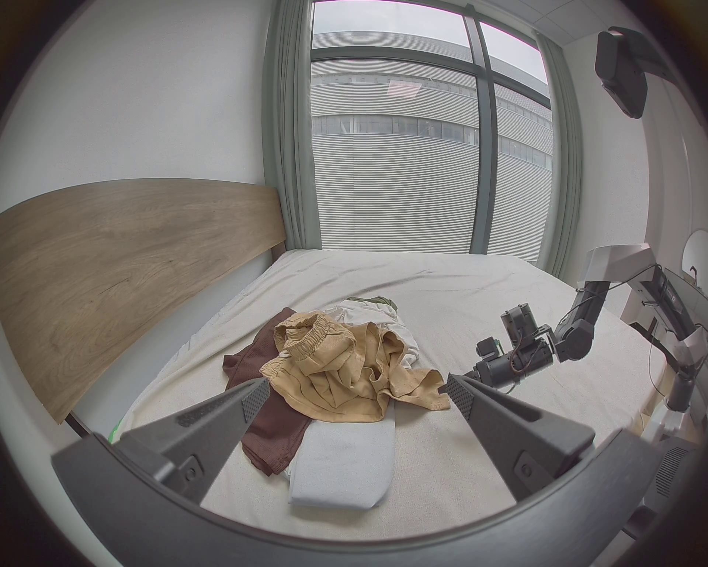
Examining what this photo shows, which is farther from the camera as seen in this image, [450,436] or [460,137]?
[460,137]

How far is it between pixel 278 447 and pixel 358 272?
2.703ft

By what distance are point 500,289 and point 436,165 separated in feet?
3.535

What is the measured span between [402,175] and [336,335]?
1415mm

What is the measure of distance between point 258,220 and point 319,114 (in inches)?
38.70

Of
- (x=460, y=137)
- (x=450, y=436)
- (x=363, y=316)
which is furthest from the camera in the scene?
(x=460, y=137)

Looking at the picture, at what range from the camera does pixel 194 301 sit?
55.1 cm

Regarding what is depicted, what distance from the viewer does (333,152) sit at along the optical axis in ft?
4.144

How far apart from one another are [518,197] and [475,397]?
76.46 inches

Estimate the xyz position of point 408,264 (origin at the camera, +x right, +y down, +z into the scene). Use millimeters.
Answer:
(322, -114, 1104)

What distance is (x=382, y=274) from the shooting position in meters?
0.955

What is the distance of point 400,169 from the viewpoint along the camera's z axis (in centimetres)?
130.8

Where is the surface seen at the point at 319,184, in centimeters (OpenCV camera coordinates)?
(-26.7, -76.3, 135.0)

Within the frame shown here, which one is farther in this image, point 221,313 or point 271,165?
point 271,165

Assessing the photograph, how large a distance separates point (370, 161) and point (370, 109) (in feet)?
1.380

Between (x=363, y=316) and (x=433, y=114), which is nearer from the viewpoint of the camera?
(x=363, y=316)

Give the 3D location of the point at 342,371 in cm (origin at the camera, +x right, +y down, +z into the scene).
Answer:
(-2.0, 15.2, 31.4)

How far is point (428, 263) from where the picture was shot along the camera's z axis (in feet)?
3.725

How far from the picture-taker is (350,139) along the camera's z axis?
1.226m

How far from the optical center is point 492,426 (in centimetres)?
5.3

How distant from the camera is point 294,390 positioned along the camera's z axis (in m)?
0.279

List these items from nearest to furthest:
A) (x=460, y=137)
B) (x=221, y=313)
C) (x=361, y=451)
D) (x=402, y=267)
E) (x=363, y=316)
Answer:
1. (x=361, y=451)
2. (x=363, y=316)
3. (x=221, y=313)
4. (x=402, y=267)
5. (x=460, y=137)

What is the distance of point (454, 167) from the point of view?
1.280 meters
